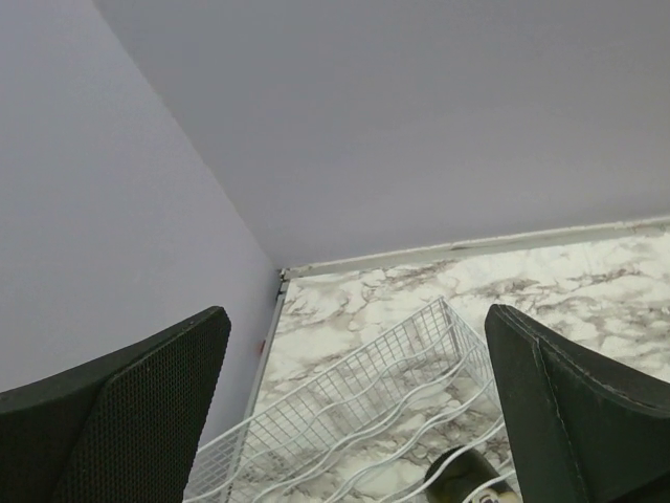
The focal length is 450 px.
Report the depth value at pixel (389,233). In centimetres, please. Format: JSON
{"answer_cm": 79.9}
Report the depth value at pixel (559,344). In centimetres, please. Format: JSON
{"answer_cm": 10.0}
Report the depth value at pixel (233,353). In centimetres, please. Format: JSON
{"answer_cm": 74.8}
Report the depth value at pixel (544,261). In centimetres, please. Format: JSON
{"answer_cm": 69.2}
